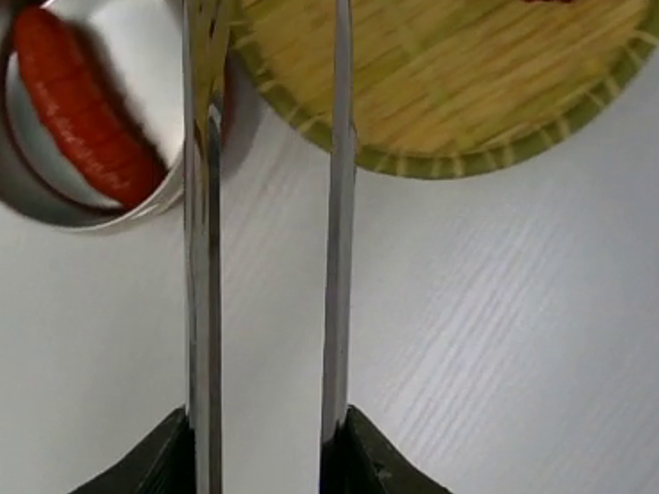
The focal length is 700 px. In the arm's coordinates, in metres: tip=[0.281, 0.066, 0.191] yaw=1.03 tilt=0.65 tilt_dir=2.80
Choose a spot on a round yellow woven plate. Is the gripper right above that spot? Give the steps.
Round yellow woven plate: pixel (474, 79)
Where the gripper would land: (329, 277)
Offset right in the image ≈ 0.058 m
Offset up in the image ≈ 0.085 m
Image right, in the arm's axes = (cos(yaw), sin(yaw)) = (cos(1.03), sin(1.03)) = (0.515, 0.857)
Image up, in the arm's axes = (-sin(yaw), cos(yaw)) = (-0.857, 0.515)
Move = offset right * image right + offset up * image up = 0.058 * (0.515, 0.857) + 0.085 * (-0.857, 0.515) = (-0.043, 0.093) m
Target = tip + move = (0.281, 0.066) + (-0.043, 0.093) = (0.238, 0.159) m
Length of the move = sqrt((-0.043)^2 + 0.093^2) = 0.102 m
Lined up (within 0.02 m)? 0.102 >= 0.02, so no
